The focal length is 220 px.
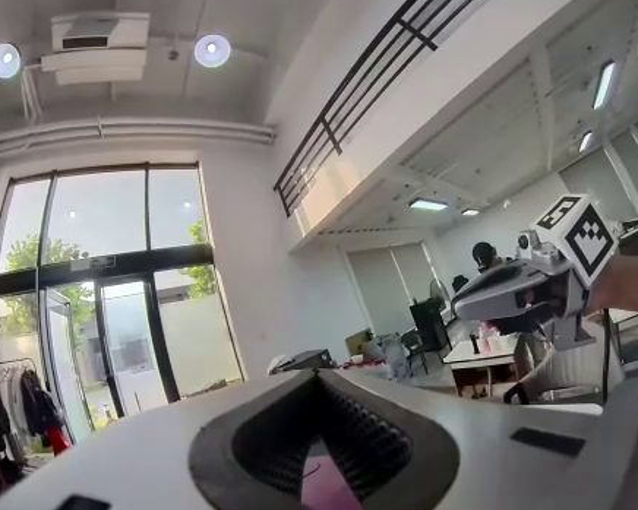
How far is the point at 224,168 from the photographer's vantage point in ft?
11.942

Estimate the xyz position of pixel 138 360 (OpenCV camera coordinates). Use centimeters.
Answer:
(-226.9, 131.6, 213.5)

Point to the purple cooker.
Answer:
(328, 503)

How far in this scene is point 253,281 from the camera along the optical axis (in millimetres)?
3148

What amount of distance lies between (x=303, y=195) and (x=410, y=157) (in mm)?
1676

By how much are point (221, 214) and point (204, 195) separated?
0.470 meters

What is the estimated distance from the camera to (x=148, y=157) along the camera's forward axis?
306.4 cm

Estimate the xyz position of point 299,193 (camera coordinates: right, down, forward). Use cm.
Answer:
(-31.7, -99.5, 349.3)

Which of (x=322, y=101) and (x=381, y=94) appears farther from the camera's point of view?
(x=322, y=101)

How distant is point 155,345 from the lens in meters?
2.308

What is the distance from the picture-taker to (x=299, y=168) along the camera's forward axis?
134.95 inches

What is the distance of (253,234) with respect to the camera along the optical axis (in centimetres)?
344.8

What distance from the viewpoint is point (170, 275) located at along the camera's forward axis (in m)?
2.793

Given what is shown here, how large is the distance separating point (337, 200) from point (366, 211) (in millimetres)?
1316

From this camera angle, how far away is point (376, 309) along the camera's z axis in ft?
14.146

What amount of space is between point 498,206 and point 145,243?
7.280m

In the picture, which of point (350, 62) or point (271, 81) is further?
point (271, 81)

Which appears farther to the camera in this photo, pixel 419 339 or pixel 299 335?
pixel 419 339
